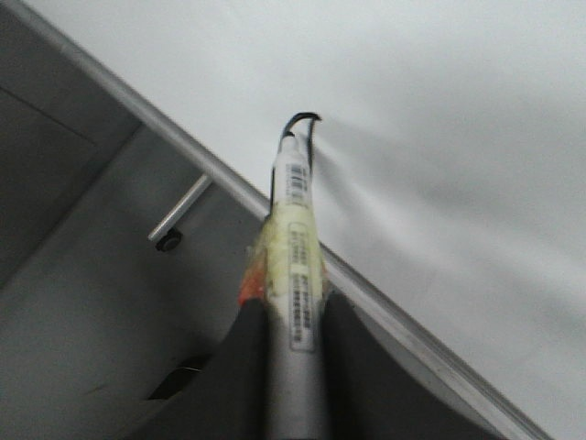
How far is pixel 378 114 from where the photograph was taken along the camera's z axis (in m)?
0.165

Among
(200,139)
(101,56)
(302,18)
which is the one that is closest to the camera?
(302,18)

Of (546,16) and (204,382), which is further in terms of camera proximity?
(546,16)

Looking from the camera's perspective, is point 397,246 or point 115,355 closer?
point 397,246

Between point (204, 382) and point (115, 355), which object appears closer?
point (204, 382)

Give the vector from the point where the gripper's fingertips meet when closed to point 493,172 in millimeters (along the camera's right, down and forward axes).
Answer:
(62, -44, 26)

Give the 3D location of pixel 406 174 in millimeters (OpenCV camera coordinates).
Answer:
(42, -14, 170)

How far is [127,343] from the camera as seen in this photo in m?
1.181

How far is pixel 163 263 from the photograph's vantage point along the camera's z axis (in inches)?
47.78

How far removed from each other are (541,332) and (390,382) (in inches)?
4.59

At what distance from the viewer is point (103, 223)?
4.246 feet

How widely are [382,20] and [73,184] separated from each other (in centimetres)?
130.1

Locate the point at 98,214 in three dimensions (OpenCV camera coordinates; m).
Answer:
(-0.574, 0.013, 1.306)

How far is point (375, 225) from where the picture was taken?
0.200m

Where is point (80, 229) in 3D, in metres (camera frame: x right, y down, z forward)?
(-0.628, 0.056, 1.309)

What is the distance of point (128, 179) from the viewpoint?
1.309 meters

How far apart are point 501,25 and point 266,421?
0.112m

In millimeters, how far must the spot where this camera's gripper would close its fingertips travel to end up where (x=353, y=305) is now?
124

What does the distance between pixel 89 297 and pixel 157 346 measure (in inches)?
10.14

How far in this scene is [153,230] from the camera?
47.29 inches

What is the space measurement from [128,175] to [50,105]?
300mm

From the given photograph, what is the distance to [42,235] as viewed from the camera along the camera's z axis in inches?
50.85

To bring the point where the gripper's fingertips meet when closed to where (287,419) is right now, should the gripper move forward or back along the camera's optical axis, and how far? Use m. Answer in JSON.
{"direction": "back", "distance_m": 0.027}

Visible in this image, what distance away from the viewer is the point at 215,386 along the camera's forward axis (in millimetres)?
76

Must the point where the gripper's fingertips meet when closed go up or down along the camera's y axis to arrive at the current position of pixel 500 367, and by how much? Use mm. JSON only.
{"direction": "down", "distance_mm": 34}

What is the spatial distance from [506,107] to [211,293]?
109.2cm

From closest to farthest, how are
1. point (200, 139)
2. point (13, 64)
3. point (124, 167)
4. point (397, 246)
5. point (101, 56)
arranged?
point (397, 246), point (200, 139), point (101, 56), point (13, 64), point (124, 167)
